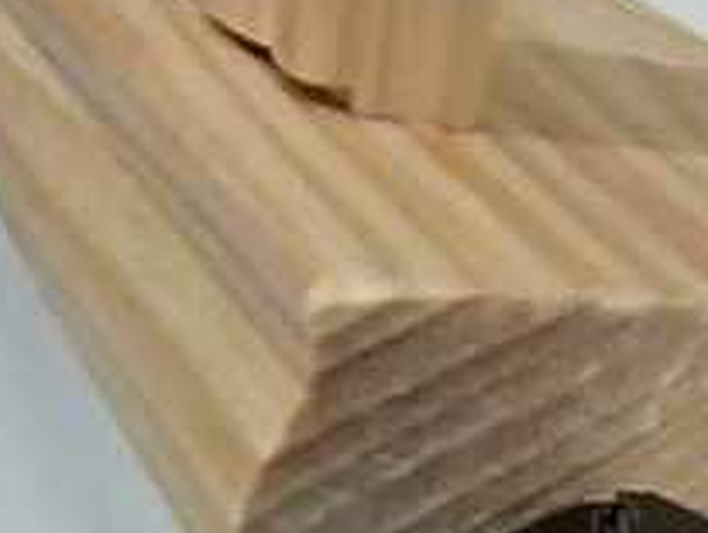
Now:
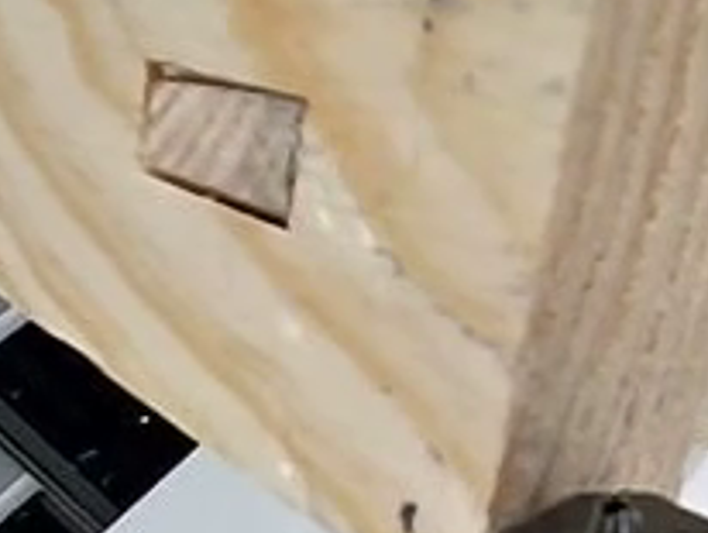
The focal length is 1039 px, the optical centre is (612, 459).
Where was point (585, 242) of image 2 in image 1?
moved
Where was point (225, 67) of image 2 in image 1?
out of view
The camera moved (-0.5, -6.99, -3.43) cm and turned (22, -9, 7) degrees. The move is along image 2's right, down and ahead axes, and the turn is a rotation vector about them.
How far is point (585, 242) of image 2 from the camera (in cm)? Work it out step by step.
Same point in image 1: it moved, so can't triangulate
Depth ~ 9.8 cm
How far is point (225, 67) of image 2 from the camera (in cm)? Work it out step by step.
Same point in image 1: out of view, so can't triangulate
Depth ~ 12.2 cm
